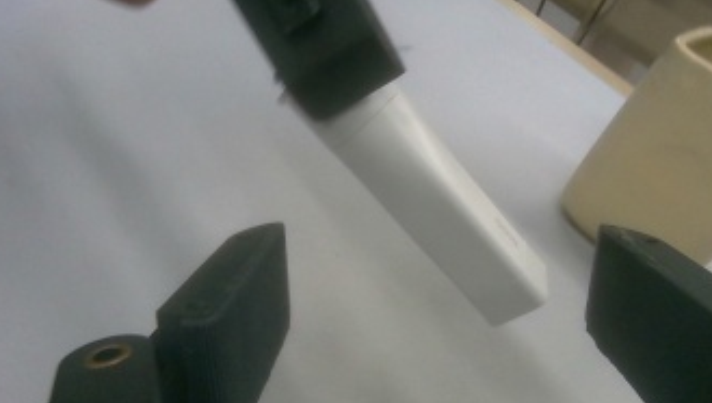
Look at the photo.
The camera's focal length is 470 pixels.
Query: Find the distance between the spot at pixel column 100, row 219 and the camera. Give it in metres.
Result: 0.201 m.
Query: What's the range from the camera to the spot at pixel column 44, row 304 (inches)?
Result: 6.8 in.
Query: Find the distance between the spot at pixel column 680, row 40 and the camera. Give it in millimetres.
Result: 207 mm.
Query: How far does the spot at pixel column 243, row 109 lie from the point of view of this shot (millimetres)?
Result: 274 mm.
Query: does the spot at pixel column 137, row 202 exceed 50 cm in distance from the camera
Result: No.
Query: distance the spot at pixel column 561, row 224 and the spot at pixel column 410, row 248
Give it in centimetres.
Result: 10.5 cm.
